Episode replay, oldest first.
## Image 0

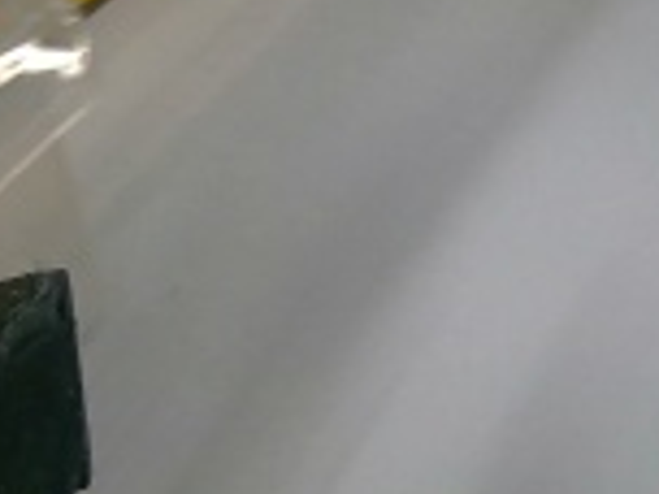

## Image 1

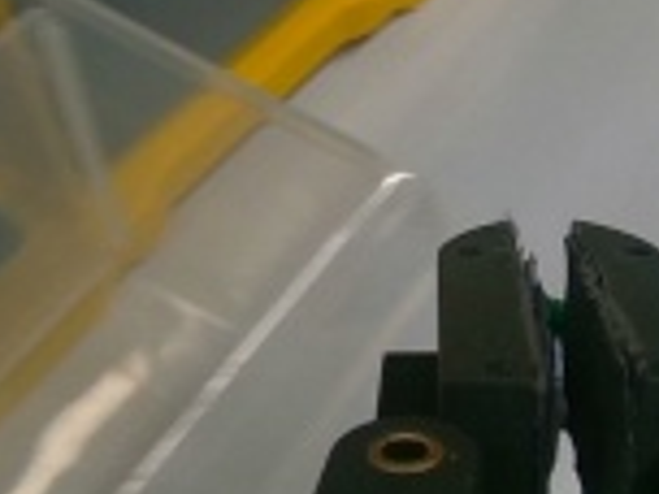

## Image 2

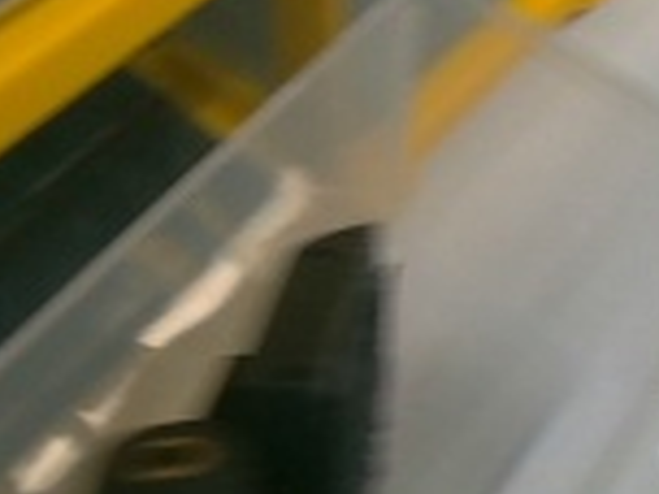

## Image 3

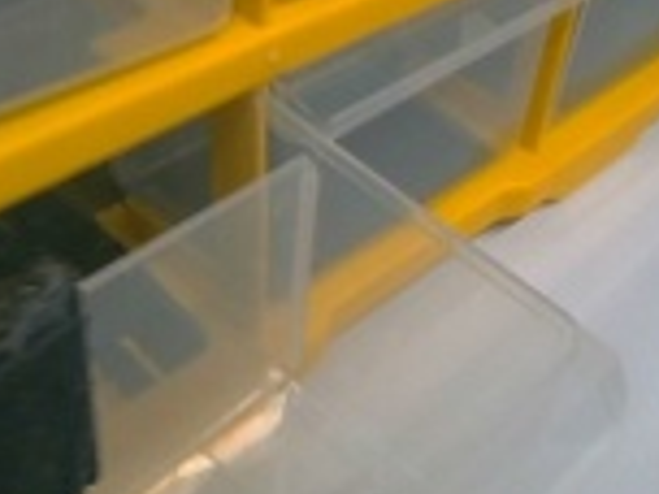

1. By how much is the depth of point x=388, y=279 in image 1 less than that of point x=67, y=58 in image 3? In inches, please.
1.1 inches
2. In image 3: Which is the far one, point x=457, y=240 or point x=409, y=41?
point x=409, y=41
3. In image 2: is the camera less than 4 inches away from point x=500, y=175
no
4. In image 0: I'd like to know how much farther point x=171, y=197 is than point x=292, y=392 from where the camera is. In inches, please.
1.3 inches
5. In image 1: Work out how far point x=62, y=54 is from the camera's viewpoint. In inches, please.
6.7 inches
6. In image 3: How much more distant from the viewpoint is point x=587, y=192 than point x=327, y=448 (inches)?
3.3 inches
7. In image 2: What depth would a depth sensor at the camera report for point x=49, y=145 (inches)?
9.8 inches
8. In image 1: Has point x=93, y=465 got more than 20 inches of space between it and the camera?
no
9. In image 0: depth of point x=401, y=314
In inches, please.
8.6 inches
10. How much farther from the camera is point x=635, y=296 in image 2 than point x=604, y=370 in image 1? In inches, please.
6.0 inches
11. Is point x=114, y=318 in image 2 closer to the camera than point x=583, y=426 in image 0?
yes
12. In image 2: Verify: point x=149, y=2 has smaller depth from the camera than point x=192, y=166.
yes
